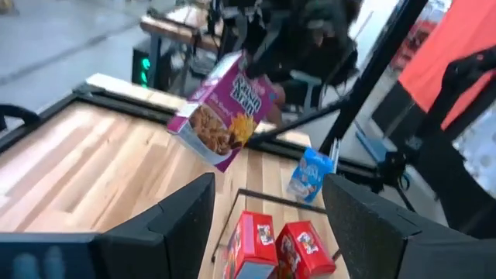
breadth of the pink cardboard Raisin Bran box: 0.104 m
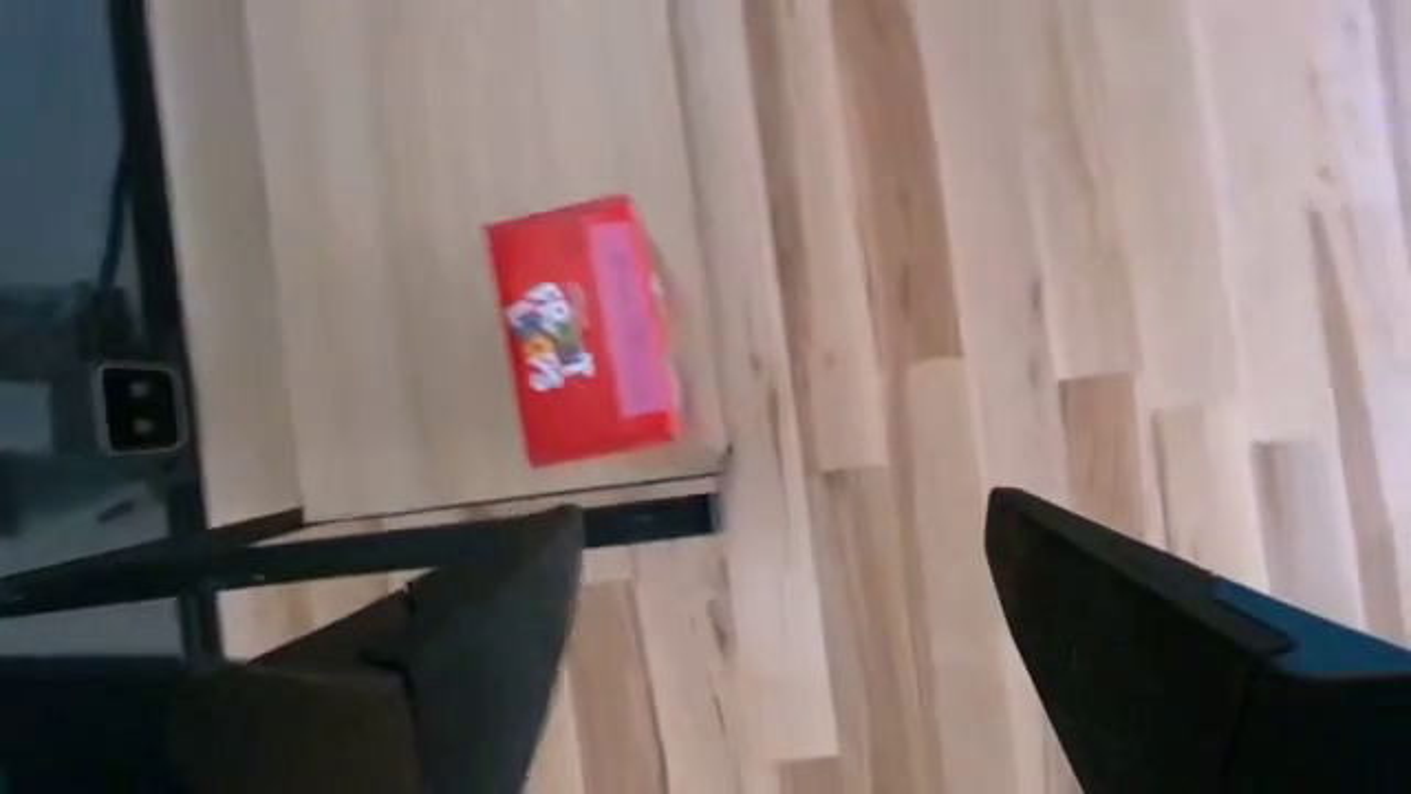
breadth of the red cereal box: 0.045 m
